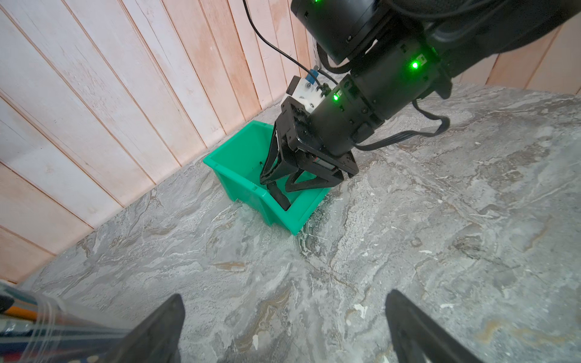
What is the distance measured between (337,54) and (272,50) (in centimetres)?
50.1

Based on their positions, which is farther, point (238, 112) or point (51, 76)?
point (238, 112)

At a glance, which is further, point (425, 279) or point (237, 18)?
point (237, 18)

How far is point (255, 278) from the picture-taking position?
0.870ft

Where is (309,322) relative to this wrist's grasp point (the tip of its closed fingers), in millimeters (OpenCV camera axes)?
(26, 88, 128)

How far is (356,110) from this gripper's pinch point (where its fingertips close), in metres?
0.157

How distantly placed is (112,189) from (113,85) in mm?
195

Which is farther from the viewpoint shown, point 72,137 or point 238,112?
point 238,112

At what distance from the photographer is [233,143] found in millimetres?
349

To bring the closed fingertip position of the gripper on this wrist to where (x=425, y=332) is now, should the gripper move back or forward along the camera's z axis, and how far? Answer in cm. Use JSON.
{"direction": "back", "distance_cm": 2.5}

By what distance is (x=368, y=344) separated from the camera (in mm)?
199

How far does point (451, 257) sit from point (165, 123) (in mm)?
553

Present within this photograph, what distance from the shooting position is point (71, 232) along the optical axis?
0.406 m

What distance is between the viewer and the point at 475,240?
0.240 m

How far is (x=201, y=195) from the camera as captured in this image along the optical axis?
394 millimetres

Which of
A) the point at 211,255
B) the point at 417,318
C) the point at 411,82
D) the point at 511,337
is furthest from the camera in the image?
the point at 211,255

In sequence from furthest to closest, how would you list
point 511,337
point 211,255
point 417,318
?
point 211,255
point 511,337
point 417,318

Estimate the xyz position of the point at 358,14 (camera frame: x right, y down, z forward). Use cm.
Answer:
(5.0, -11.0, 14.0)

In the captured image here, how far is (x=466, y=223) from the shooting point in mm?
255

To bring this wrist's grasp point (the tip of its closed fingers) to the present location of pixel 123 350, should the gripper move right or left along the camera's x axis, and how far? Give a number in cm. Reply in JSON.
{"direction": "left", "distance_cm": 4.9}

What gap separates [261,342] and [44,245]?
463mm

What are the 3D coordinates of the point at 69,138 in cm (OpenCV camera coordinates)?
(-38.3, -7.8, 36.1)

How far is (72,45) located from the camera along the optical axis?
328 mm

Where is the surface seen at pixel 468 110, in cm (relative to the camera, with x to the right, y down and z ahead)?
(35.4, -13.6, 39.4)

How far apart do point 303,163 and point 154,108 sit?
1.297ft

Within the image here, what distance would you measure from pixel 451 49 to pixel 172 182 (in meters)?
0.475

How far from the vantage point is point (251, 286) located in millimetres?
260
